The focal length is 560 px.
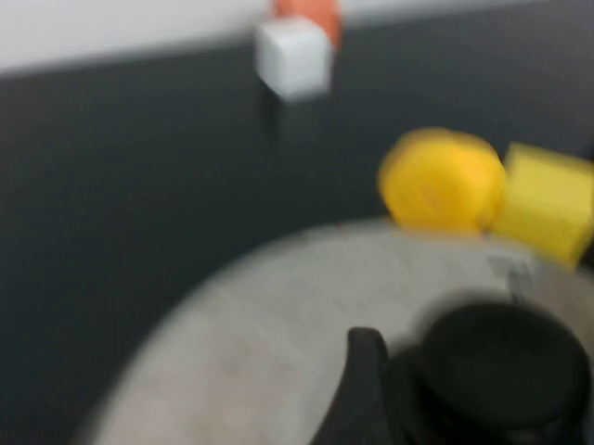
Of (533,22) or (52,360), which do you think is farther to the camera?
(533,22)

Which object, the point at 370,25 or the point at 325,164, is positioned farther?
the point at 370,25

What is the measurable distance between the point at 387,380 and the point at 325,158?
240 millimetres

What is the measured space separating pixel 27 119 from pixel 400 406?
1.104 feet

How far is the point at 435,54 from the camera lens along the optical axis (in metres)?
0.42

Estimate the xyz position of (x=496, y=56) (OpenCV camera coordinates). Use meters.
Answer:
(0.149, -0.128, 0.416)

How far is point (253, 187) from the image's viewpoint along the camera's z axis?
0.30m

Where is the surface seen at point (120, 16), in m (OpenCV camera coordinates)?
(-0.121, -0.150, 0.395)

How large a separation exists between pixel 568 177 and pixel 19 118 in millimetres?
314

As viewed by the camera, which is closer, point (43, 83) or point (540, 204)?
point (540, 204)

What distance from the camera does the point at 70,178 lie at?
0.30m

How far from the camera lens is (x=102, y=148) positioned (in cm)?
32.5

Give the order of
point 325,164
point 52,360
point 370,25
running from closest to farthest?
point 52,360, point 325,164, point 370,25

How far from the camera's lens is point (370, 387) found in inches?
3.36

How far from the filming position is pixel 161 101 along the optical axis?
1.200 ft

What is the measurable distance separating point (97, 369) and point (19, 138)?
0.18 metres

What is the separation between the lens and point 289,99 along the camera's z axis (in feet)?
1.21

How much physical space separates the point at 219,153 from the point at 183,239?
0.07m

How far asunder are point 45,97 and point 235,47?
14.0 cm

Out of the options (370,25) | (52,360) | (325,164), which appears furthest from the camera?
(370,25)

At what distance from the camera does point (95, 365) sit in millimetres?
215

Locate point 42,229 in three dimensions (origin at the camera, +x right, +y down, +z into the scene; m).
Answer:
(-0.121, 0.000, 0.273)

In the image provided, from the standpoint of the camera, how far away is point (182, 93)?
37.4cm
